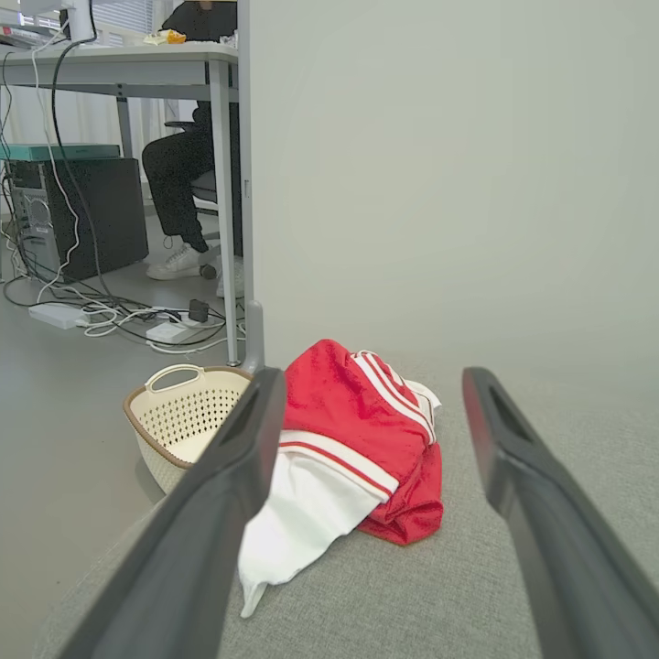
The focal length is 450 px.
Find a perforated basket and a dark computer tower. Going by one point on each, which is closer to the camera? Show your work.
Perforated basket: pixel (178, 413), depth ≈ 88.6 cm
Dark computer tower: pixel (101, 177), depth ≈ 168.3 cm
Depths: 88.6 < 168.3
Closer: perforated basket
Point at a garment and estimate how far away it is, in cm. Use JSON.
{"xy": [357, 465], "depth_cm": 29.0}
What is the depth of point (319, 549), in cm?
26.7
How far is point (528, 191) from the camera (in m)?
0.75
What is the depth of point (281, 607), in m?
0.24
